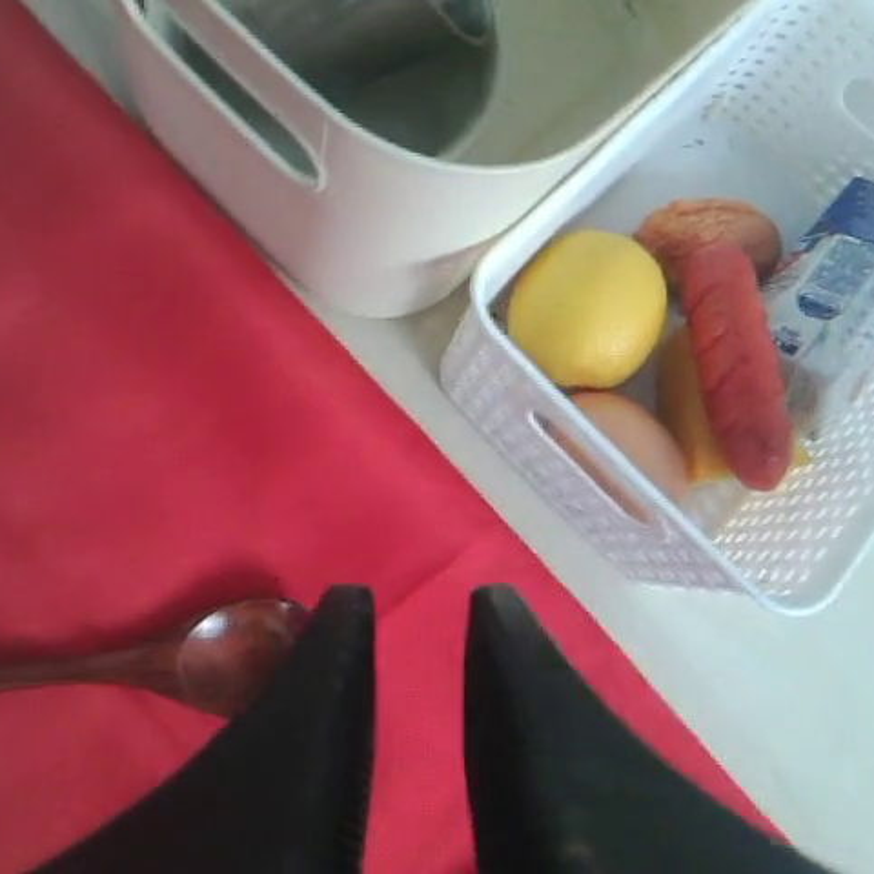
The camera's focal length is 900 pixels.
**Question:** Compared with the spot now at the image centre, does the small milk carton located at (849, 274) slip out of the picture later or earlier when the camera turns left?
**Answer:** Earlier.

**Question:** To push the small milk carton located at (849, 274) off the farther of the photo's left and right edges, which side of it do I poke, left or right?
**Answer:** Right.

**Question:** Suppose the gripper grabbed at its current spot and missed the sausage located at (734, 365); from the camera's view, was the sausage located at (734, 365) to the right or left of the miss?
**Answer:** Right.

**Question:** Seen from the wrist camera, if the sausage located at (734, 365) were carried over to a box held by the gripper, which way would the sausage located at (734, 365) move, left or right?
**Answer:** Left.

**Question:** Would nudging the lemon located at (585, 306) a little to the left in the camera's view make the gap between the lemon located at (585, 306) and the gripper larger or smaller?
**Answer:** Smaller.

